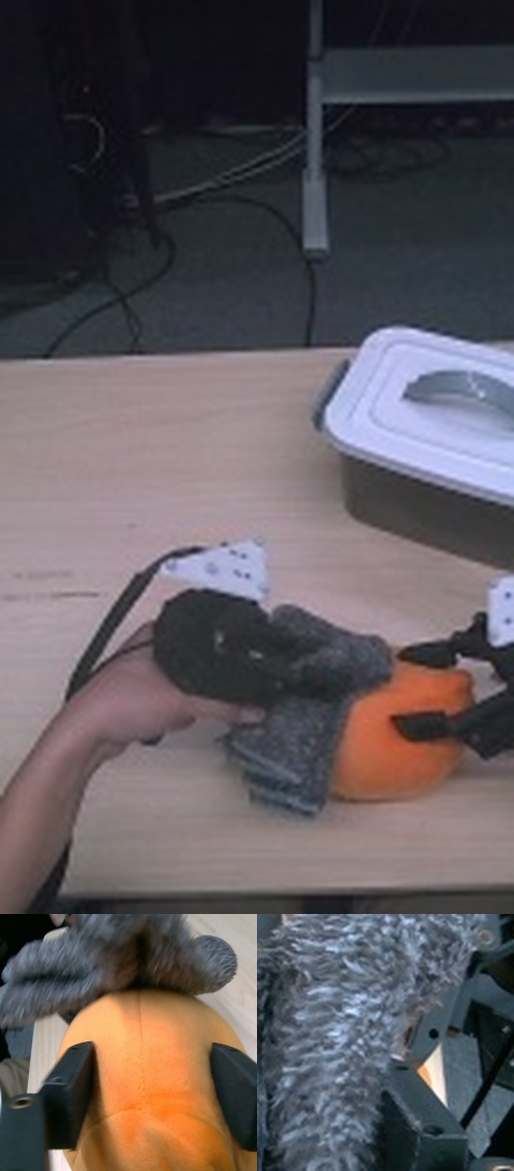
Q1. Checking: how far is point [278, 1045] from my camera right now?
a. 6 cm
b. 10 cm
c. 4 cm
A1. b. 10 cm

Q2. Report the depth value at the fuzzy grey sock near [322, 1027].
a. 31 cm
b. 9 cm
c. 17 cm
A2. b. 9 cm

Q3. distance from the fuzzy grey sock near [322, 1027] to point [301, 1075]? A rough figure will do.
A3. 1 cm

